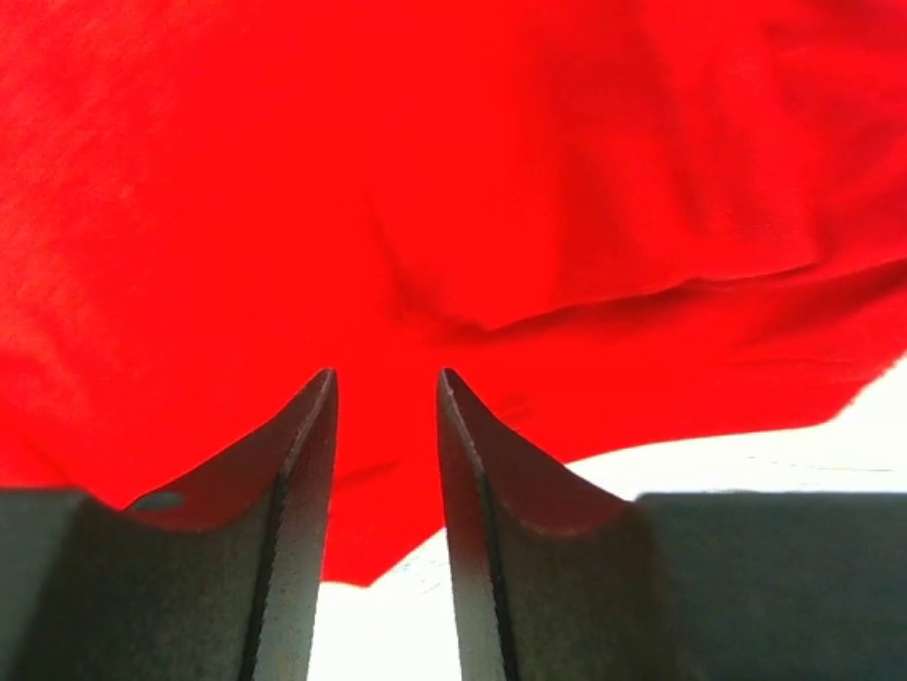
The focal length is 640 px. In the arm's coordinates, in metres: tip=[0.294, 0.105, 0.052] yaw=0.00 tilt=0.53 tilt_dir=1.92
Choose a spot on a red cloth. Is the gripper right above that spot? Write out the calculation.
Red cloth: pixel (575, 157)
Going straight down, the gripper lands at: (411, 323)
Gap right in the picture ≈ 0.041 m
Gap up in the picture ≈ 0.049 m
Picture right, in the arm's axes = (cos(yaw), sin(yaw)) = (cos(0.00), sin(0.00)) = (1.000, 0.000)
Picture up, in the arm's axes = (-sin(yaw), cos(yaw)) = (0.000, 1.000)
Move = gap right × picture right + gap up × picture up = 0.041 × (1.000, 0.000) + 0.049 × (0.000, 1.000) = (0.041, 0.049) m
Goal = tip + move = (0.294, 0.105) + (0.041, 0.049) = (0.335, 0.154) m
Distance to move = √(0.041² + 0.049²) = 0.064 m
Lined up (within 0.02 m)? 0.064 ≥ 0.02, so no
